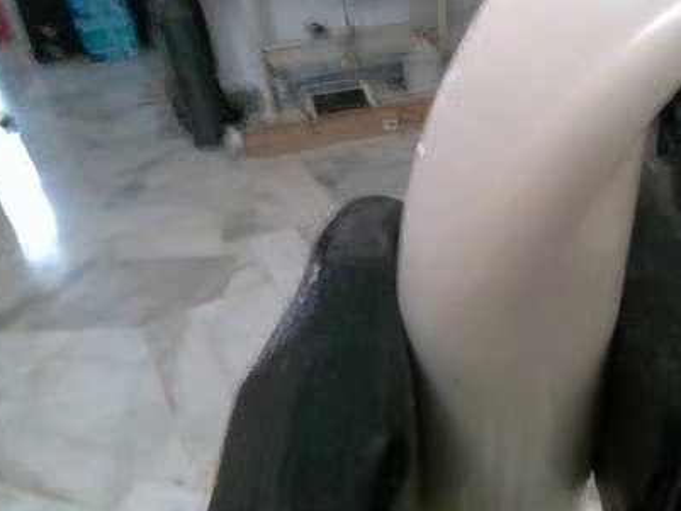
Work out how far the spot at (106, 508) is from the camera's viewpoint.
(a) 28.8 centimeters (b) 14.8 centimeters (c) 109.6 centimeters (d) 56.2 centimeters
(c) 109.6 centimeters

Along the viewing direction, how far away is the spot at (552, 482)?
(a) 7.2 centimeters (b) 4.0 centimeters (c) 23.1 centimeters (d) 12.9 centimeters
(a) 7.2 centimeters

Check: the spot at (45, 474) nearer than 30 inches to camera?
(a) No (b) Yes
(a) No

